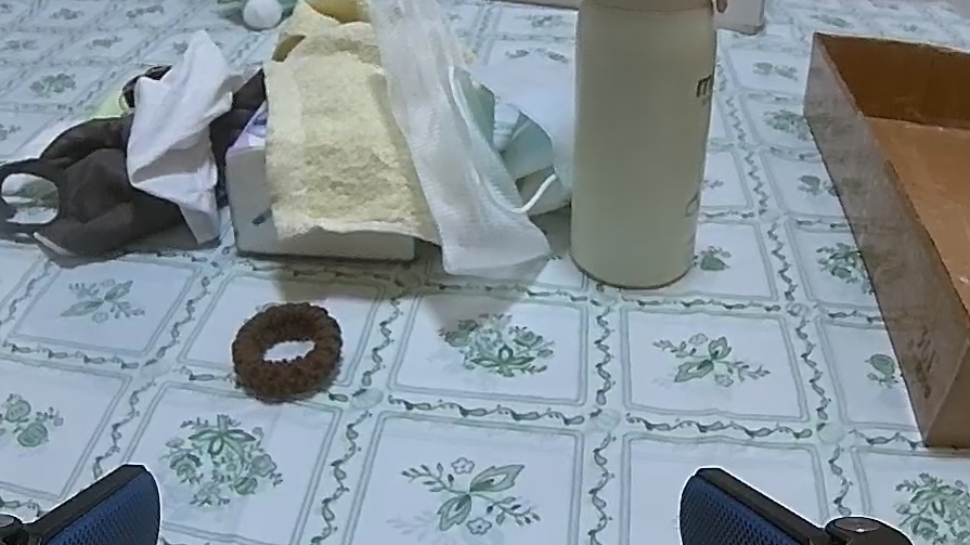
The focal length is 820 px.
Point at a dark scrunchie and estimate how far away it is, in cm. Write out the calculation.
Position in the image: (304, 374)
Edges: (232, 352), (341, 352)
Apparent span = 341 − 232 = 109 px
Actual span ≈ 4.8 cm
Depth = focal length × actual span ÷ apparent span = 820 × 4.8 ÷ 109 = 36.1 cm
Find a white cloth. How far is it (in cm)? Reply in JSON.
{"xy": [171, 164], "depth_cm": 41.1}
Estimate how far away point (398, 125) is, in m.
0.371
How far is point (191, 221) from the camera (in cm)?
42.1
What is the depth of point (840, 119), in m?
0.445
